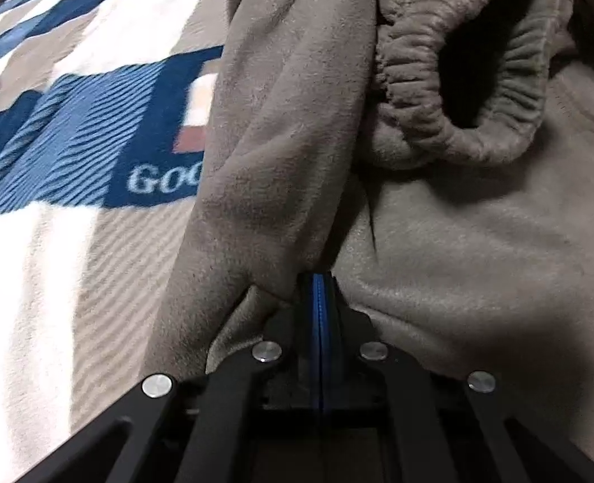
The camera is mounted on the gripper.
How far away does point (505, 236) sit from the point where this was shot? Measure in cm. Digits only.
10.4

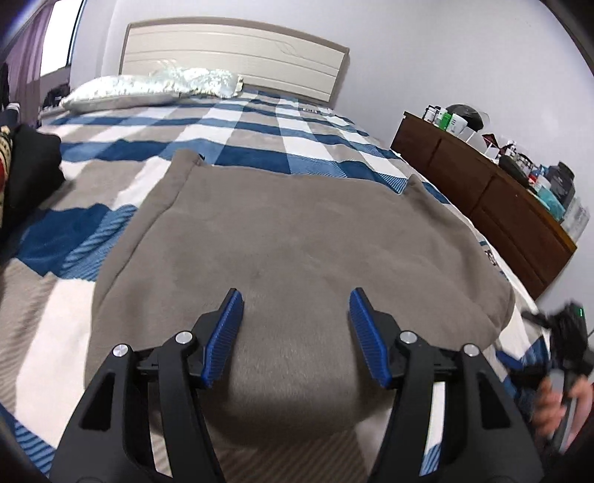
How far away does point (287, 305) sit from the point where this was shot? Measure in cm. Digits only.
13.8

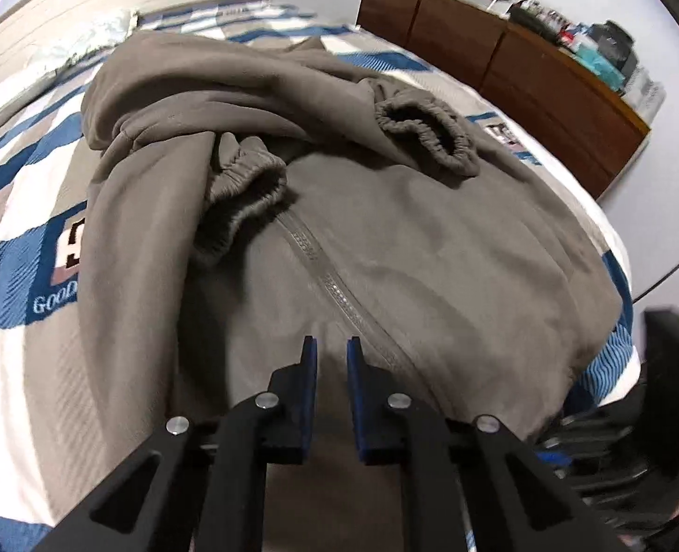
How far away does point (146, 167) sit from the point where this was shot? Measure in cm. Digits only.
13.6

